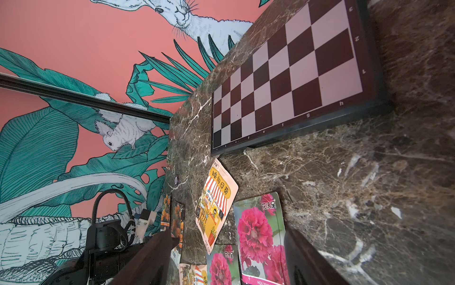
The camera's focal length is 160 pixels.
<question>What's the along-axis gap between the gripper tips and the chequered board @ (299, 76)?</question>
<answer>5.7 inches</answer>
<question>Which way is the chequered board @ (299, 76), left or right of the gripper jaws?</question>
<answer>right</answer>
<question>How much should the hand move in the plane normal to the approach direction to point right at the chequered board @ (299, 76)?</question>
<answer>right by 3.4 inches, then up by 2.9 inches</answer>
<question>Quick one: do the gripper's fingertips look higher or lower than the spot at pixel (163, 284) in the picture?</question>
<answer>higher</answer>
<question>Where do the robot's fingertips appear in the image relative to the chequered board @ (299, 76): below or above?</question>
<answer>below</answer>
